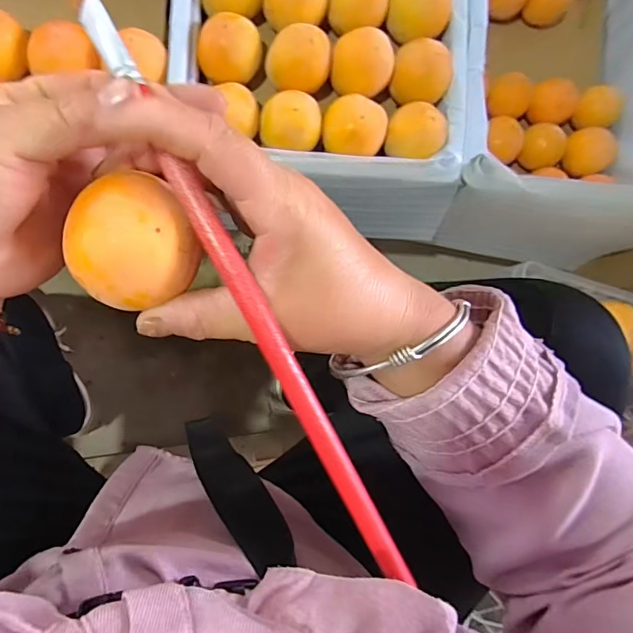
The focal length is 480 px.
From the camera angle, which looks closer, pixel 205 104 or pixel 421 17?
pixel 205 104

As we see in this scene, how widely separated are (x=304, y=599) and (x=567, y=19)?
34.49 inches

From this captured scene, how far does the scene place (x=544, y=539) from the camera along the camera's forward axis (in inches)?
9.46

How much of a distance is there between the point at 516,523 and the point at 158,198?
0.22m

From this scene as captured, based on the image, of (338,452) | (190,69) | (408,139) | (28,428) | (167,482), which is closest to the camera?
(338,452)

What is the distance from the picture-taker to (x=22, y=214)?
0.17 meters

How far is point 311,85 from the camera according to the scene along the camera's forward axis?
0.48 metres

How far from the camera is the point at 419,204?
54.5 cm

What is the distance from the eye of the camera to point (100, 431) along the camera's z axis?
637mm

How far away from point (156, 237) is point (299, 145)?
334mm

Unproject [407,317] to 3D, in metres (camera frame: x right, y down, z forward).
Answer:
(0.036, 0.000, 0.215)

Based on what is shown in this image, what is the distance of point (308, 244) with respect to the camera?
0.18 metres

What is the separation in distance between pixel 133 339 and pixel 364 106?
0.42 m

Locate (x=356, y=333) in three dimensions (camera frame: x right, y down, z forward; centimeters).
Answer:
(1.4, 0.7, 20.6)

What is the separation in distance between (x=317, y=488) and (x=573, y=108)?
616 mm

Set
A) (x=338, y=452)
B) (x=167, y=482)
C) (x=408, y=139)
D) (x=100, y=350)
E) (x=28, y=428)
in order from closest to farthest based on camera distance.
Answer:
(x=338, y=452) → (x=28, y=428) → (x=167, y=482) → (x=408, y=139) → (x=100, y=350)

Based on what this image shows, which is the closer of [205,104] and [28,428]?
[205,104]

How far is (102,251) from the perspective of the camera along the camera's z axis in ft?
0.56

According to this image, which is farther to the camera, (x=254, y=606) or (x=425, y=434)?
(x=425, y=434)

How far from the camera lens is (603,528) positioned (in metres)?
0.24

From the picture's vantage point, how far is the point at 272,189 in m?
0.17

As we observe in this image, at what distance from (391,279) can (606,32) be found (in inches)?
29.69

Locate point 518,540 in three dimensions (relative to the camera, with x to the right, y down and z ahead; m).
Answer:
(0.093, 0.109, 0.248)
